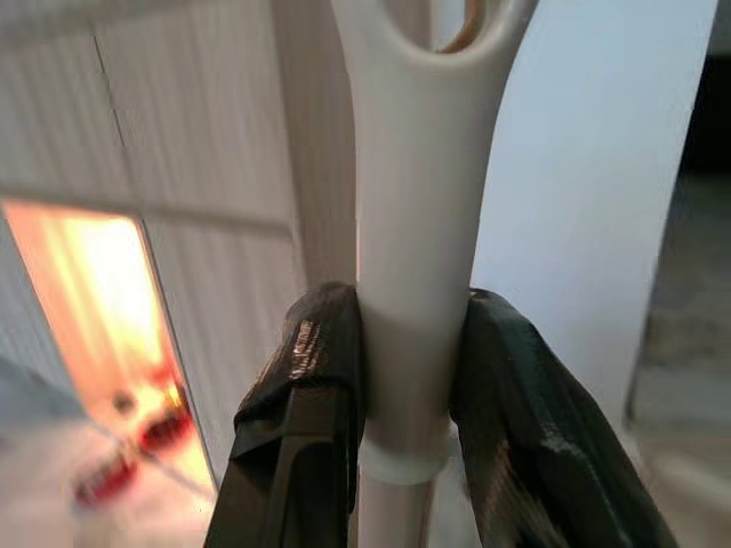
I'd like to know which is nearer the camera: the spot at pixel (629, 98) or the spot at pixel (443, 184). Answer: the spot at pixel (443, 184)
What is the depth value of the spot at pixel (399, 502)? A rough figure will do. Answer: approximately 10 cm
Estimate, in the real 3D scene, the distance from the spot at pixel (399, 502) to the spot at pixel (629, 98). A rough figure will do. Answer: approximately 92 cm
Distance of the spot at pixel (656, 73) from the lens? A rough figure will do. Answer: approximately 80 cm
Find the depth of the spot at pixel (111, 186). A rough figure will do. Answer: approximately 89 cm
